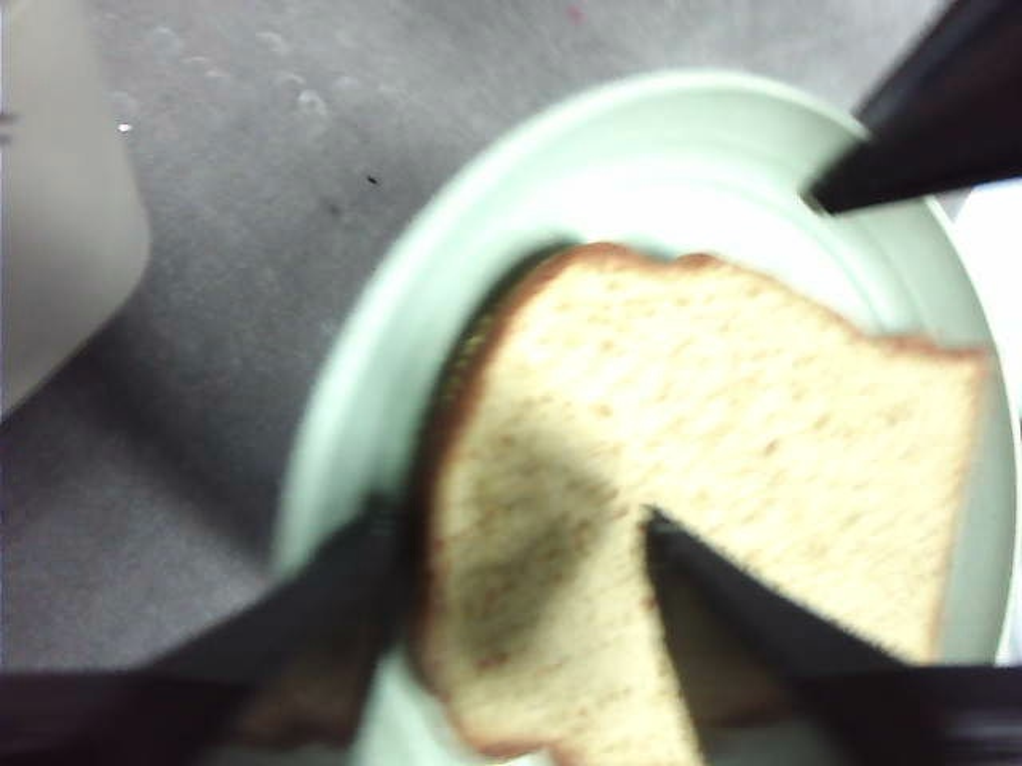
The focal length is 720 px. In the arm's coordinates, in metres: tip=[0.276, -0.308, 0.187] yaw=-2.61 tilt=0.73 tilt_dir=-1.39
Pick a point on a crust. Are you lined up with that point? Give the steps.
Crust: at (444, 422)
Going straight down, the gripper lands at: (520, 531)
Gap right in the image ≈ -0.015 m
Gap up in the image ≈ 0.019 m
Image right, in the arm's axes = (cos(yaw), sin(yaw)) = (cos(-2.61), sin(-2.61)) = (-0.862, -0.507)
Image up, in the arm's axes = (-sin(yaw), cos(yaw)) = (0.507, -0.862)
Move = gap right · image right + gap up · image up = -0.015 · (-0.862, -0.507) + 0.019 · (0.507, -0.862) = (0.023, -0.009) m
Target = tip + move = (0.276, -0.308) + (0.023, -0.009) = (0.299, -0.317) m
Distance to move = √(0.023² + (-0.009)²) = 0.025 m
Lined up (within 0.02 m)? 0.025 ≥ 0.02, so no
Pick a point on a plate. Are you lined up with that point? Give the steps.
Plate: at (673, 160)
Going straight down, the gripper lands at: (520, 531)
Gap right in the image ≈ 0.035 m
Gap up in the image ≈ 0.085 m
Image right, in the arm's axes = (cos(yaw), sin(yaw)) = (cos(-2.61), sin(-2.61)) = (-0.862, -0.507)
Image up, in the arm's axes = (-sin(yaw), cos(yaw)) = (0.507, -0.862)
Move = gap right · image right + gap up · image up = 0.035 · (-0.862, -0.507) + 0.085 · (0.507, -0.862) = (0.013, -0.091) m
Target = tip + move = (0.276, -0.308) + (0.013, -0.091) = (0.289, -0.399) m
Distance to move = √(0.013² + (-0.091)²) = 0.092 m
Lined up (within 0.02 m)? 0.092 ≥ 0.02, so no
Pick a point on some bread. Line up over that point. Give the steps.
Bread: at (687, 386)
Going straight down, the gripper lands at: (520, 531)
Gap right in the image ≈ 0.036 m
Gap up in the image ≈ 0.031 m
Image right, in the arm's axes = (cos(yaw), sin(yaw)) = (cos(-2.61), sin(-2.61)) = (-0.862, -0.507)
Image up, in the arm's axes = (-sin(yaw), cos(yaw)) = (0.507, -0.862)
Move = gap right · image right + gap up · image up = 0.036 · (-0.862, -0.507) + 0.031 · (0.507, -0.862) = (-0.015, -0.045) m
Target = tip + move = (0.276, -0.308) + (-0.015, -0.045) = (0.261, -0.353) m
Distance to move = √((-0.015)² + (-0.045)²) = 0.047 m
Lined up before the move (within 0.02 m)? 0.047 ≥ 0.02, so no
